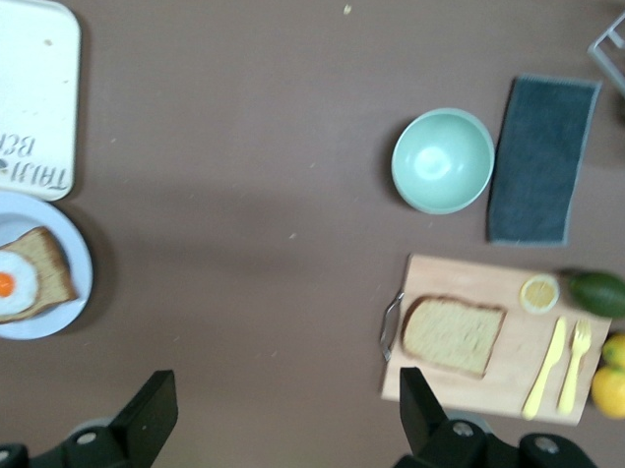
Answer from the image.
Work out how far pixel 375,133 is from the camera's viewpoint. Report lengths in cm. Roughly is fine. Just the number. 55
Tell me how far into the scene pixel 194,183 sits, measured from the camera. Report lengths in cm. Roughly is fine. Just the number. 56
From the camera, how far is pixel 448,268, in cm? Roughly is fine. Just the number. 57
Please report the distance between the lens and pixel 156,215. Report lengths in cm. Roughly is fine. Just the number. 57
